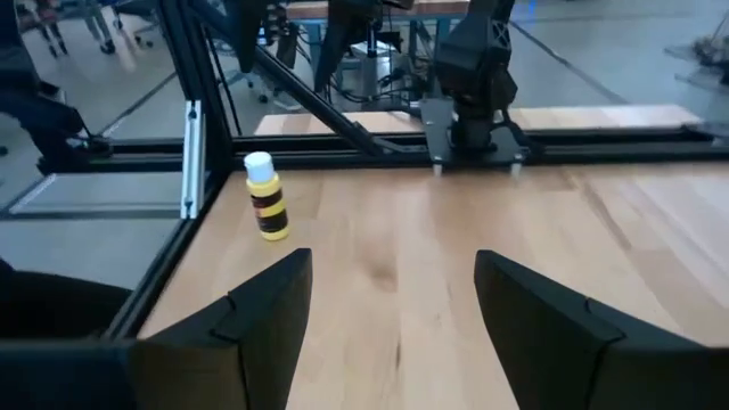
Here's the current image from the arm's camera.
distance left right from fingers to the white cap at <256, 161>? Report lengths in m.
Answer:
0.117 metres to the left
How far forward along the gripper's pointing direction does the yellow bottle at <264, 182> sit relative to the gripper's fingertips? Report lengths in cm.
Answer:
about 26.5 centimetres
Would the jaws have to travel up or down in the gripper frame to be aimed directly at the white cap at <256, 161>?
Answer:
down
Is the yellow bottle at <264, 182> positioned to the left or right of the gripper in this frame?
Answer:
left
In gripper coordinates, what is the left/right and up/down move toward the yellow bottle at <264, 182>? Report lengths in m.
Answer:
0.111 metres to the left; 0.058 metres down
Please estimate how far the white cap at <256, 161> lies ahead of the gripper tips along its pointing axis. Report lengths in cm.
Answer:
about 26.6 centimetres
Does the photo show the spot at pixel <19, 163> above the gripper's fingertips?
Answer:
yes
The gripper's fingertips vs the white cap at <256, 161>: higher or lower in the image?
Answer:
lower
